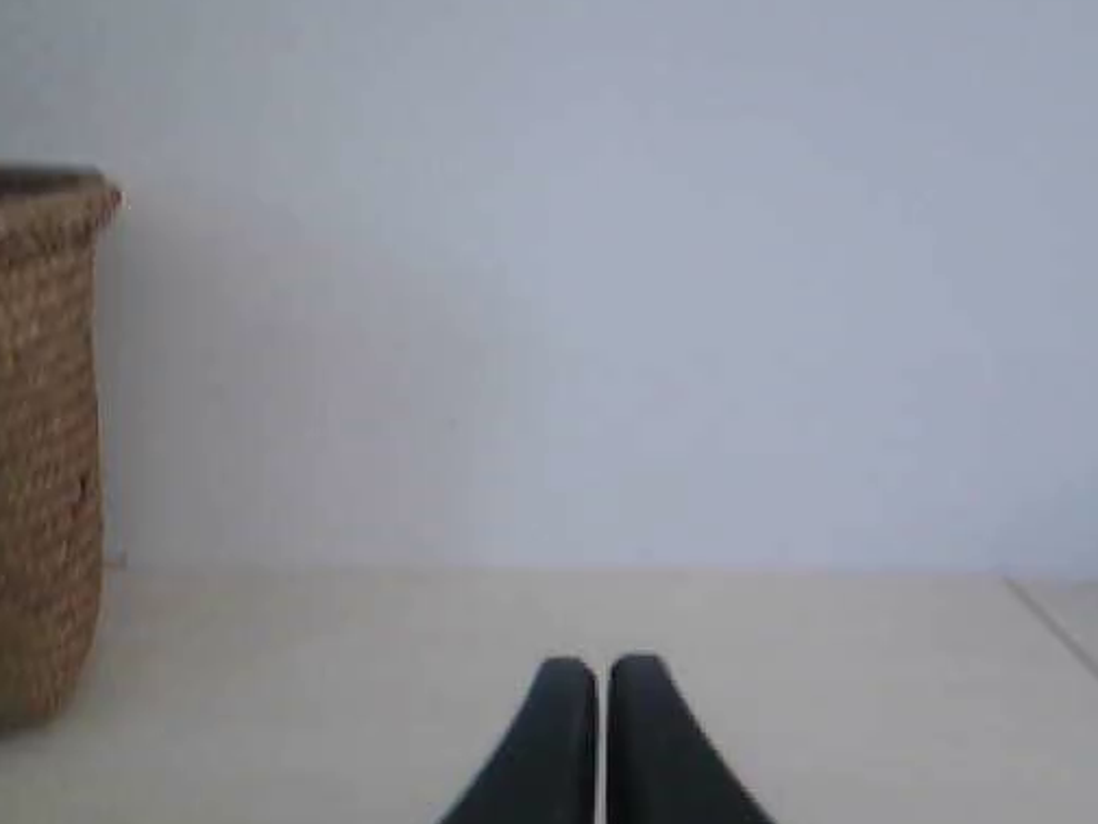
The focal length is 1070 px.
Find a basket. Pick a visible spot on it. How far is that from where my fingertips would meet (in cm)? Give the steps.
Where the fingertips would meet: at (610, 725), depth: about 12.0 cm
Basket: at (7, 445), depth: about 47.2 cm
Forward = object depth - fingertip depth = 47.2 - 12.0 = 35.2 cm
Right of the fingertips: about -26.4 cm
Down from the fingertips: about -2.9 cm
Distance = sqrt(forward^2 + right^2 + down^2) = sqrt(35.2^2 + (-26.4)^2 + (-2.9)^2) = 44.1 cm
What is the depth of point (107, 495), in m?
0.658
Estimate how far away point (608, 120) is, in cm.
60.3
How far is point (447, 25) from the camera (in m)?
0.578
